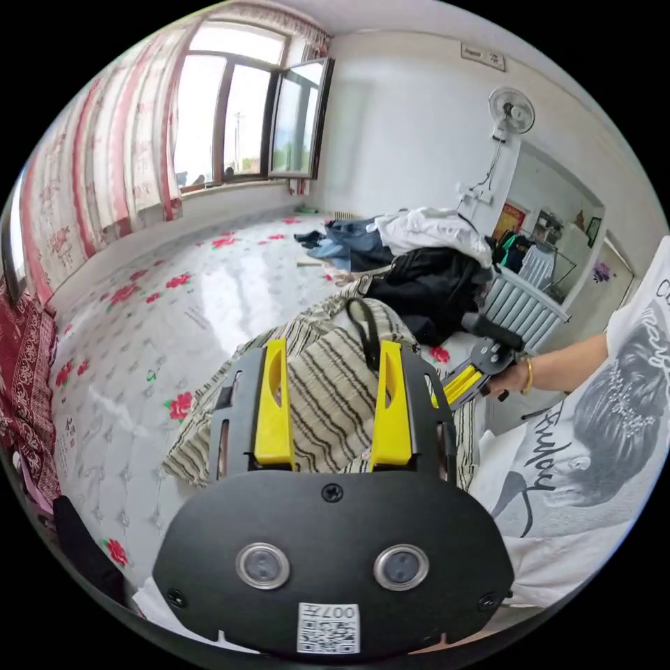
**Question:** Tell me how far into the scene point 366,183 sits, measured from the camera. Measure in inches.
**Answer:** From the viewpoint of this photo, point 366,183 is 63in away.

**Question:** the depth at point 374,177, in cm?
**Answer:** The z-distance from the camera to point 374,177 is 152cm.

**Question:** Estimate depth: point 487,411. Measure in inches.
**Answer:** Relative to the camera, point 487,411 sits at a depth of 19in.

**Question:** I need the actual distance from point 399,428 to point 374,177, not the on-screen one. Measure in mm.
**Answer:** Going straight from point 399,428 to point 374,177 covers 2222mm.

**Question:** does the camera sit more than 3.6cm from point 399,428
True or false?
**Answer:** true

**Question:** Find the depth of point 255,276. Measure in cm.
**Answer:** Seen from the camera, point 255,276 lies at a depth of 87cm.

